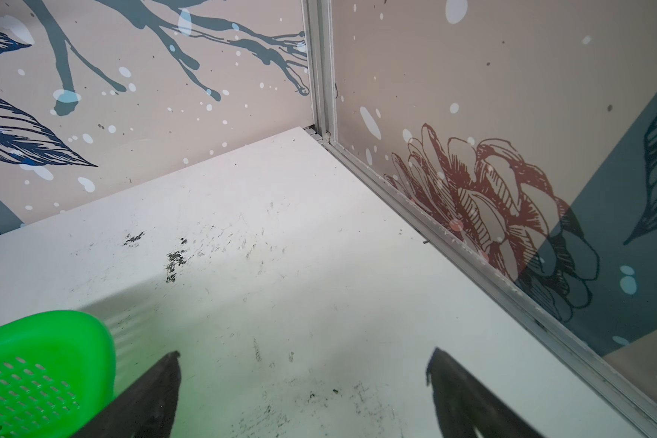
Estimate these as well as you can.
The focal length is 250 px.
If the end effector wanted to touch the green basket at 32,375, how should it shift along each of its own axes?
Go 19.3 cm left, 8.5 cm down and 5.3 cm forward.
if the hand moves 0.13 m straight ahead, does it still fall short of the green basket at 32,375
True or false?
False.
